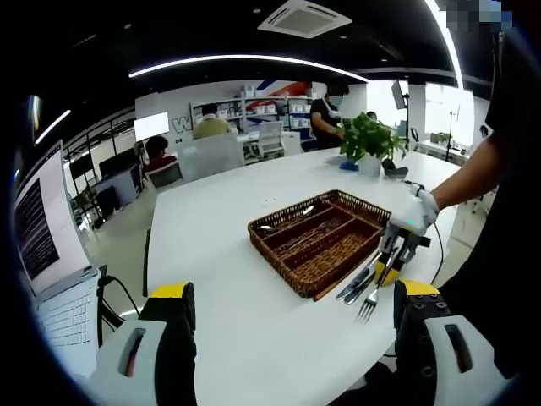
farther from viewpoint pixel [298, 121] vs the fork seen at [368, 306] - pixel [298, 121]
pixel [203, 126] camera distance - 1942 mm
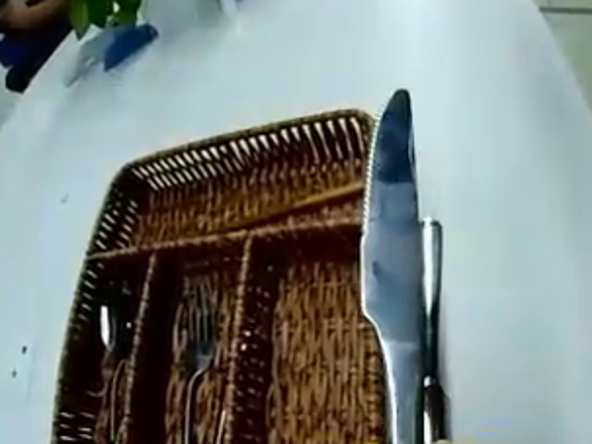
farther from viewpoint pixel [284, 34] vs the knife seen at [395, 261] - pixel [284, 34]
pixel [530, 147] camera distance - 287 mm
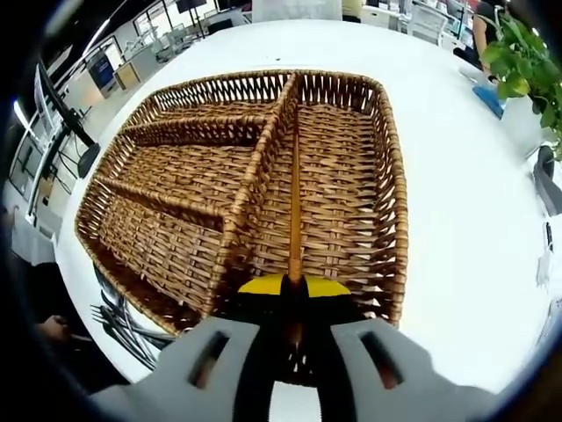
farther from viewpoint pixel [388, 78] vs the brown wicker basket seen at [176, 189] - pixel [388, 78]
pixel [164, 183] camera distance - 177 mm
